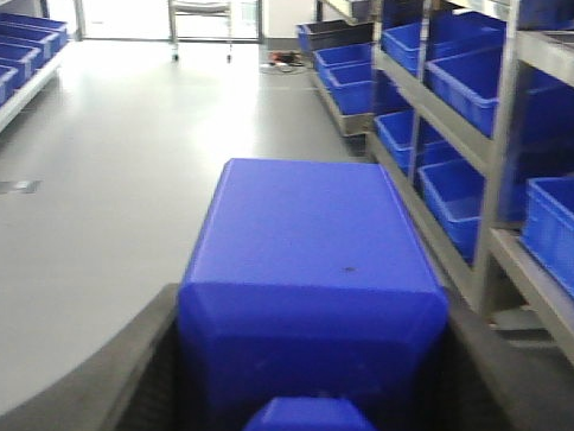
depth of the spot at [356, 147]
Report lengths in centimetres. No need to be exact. 312 cm, roughly.
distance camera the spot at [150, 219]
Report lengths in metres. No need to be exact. Its depth is about 2.37 m.
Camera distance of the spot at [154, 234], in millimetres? Its depth is about 2257 mm.
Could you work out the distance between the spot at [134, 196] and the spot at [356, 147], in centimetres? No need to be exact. Approximately 121 cm.
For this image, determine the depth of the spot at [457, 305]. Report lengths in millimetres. Somewhere near 111 mm.
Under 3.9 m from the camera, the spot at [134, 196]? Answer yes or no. yes
